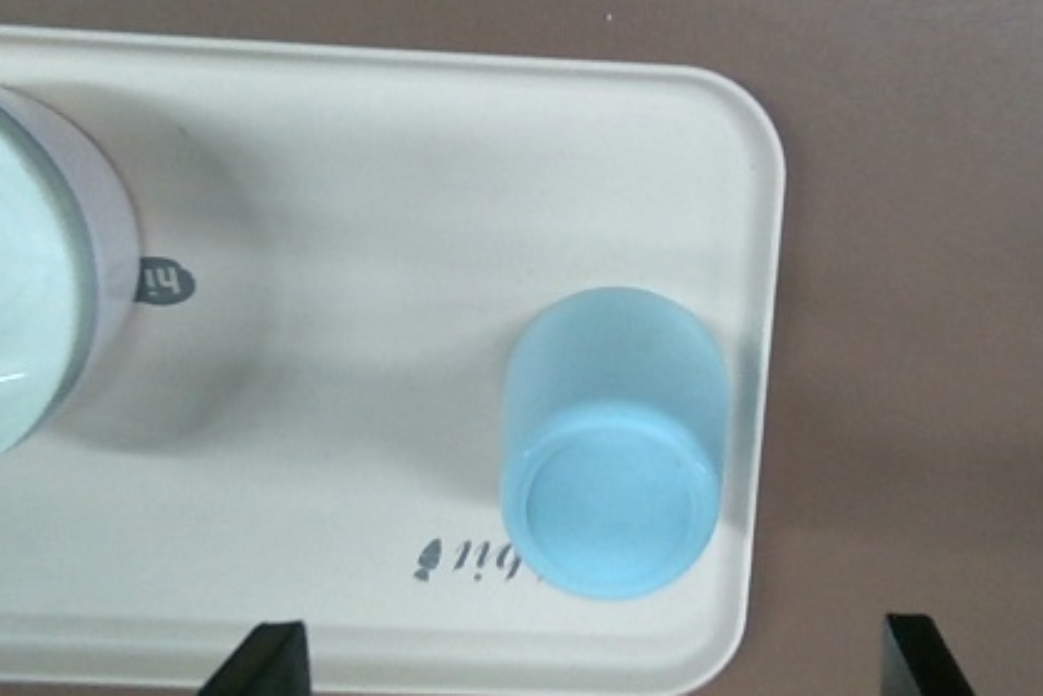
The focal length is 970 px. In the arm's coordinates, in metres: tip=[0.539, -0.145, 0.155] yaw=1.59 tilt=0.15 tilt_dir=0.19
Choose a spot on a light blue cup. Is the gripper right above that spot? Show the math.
Light blue cup: pixel (617, 390)
Where the gripper would land: (611, 445)
Gap right in the picture ≈ 0.001 m
Gap up in the picture ≈ 0.010 m
Picture right, in the arm's axes = (cos(yaw), sin(yaw)) = (cos(1.59), sin(1.59)) = (-0.019, 1.000)
Picture up, in the arm's axes = (-sin(yaw), cos(yaw)) = (-1.000, -0.019)
Move = gap right × picture right + gap up × picture up = 0.001 × (-0.019, 1.000) + 0.010 × (-1.000, -0.019) = (-0.010, 0.001) m
Goal = tip + move = (0.539, -0.145) + (-0.010, 0.001) = (0.529, -0.144) m
Length of the move = √((-0.010)² + 0.001²) = 0.010 m
Lined up (within 0.02 m)? 0.010 < 0.02, so yes
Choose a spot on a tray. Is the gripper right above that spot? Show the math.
Tray: pixel (363, 215)
Where the gripper would land: (611, 445)
Gap right in the picture ≈ -0.080 m
Gap up in the picture ≈ 0.046 m
Picture right, in the arm's axes = (cos(yaw), sin(yaw)) = (cos(1.59), sin(1.59)) = (-0.019, 1.000)
Picture up, in the arm's axes = (-sin(yaw), cos(yaw)) = (-1.000, -0.019)
Move = gap right × picture right + gap up × picture up = -0.080 × (-0.019, 1.000) + 0.046 × (-1.000, -0.019) = (-0.044, -0.081) m
Goal = tip + move = (0.539, -0.145) + (-0.044, -0.081) = (0.495, -0.226) m
Length of the move = √((-0.044)² + (-0.081)²) = 0.092 m
Lined up (within 0.02 m)? 0.092 ≥ 0.02, so no
